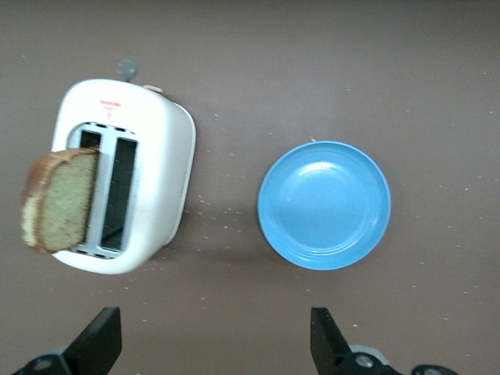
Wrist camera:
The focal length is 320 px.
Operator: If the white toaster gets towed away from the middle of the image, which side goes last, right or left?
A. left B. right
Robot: B
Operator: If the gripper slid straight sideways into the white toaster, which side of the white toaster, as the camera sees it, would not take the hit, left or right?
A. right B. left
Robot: B
